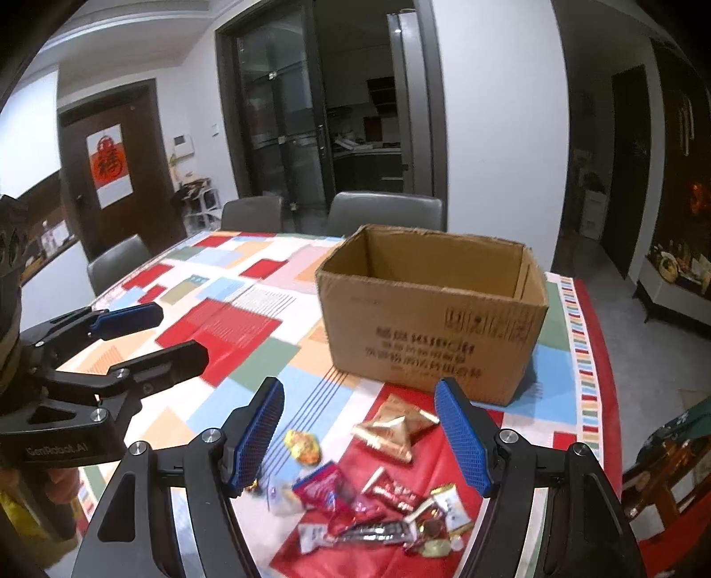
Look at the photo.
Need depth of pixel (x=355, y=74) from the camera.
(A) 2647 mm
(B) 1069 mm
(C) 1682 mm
(A)
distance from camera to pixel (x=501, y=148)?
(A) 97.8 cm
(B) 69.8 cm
(A)
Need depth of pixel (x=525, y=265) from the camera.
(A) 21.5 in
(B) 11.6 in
(B)
